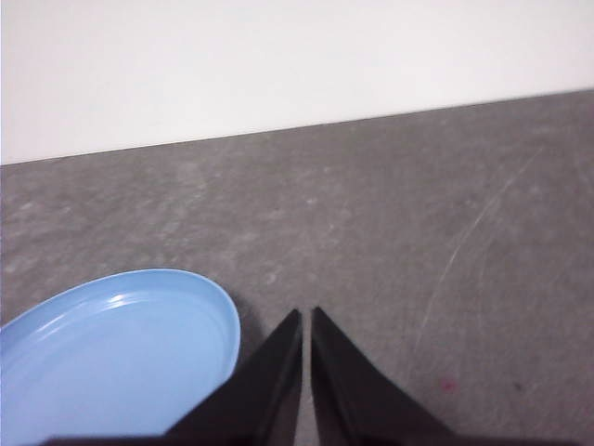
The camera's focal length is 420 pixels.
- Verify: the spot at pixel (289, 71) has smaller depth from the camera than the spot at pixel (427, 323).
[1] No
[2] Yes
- 1
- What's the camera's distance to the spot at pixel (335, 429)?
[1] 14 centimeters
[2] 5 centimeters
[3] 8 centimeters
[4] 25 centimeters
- 3
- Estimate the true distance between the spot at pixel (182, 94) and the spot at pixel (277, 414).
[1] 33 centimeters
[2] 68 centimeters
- 2
